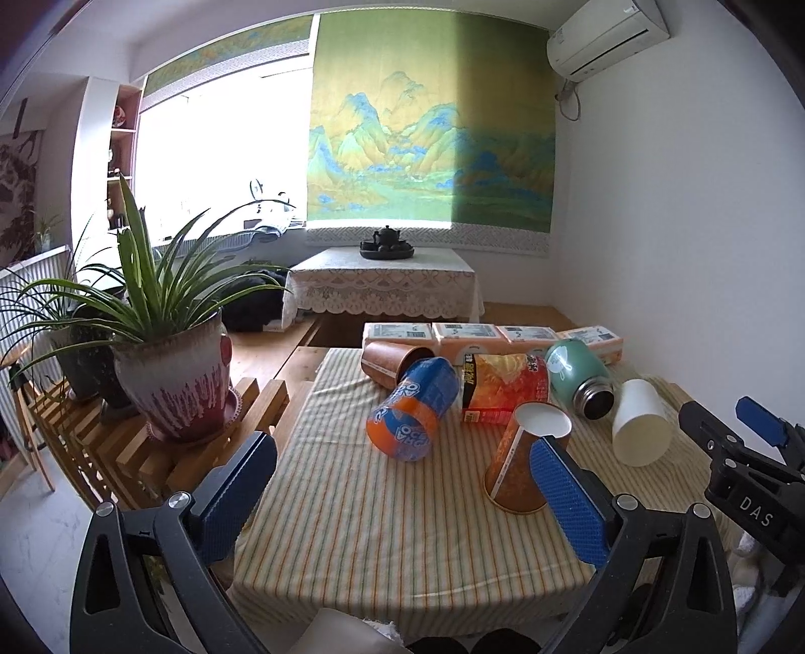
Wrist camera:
(1) To move the brown cup at (393,360) onto the spot of the orange paper cup at (518,468) by the shortest path, which way does it go in the image, left or right?
Solution: Right.
(2) To push the potted plant aside, should the gripper travel along the left or right part of the frame?
Solution: Left.
(3) Towing the white cup at (642,428) and the brown cup at (393,360) away from the lens together, is the white cup at (642,428) the trailing one?
Solution: Yes.
(4) Would the blue-orange cup at (413,415) have to move rightward in the image to sit directly above or below the white cup at (642,428)?
Solution: Yes.
(5) If the potted plant and the green flask exchange spots in this image, where does the green flask sit relative to the potted plant, left or right?
Solution: Left.
(6) Someone named the side of the white cup at (642,428) that the orange paper cup at (518,468) is on and got it right. Which side did they name, right or left?
Solution: Left.
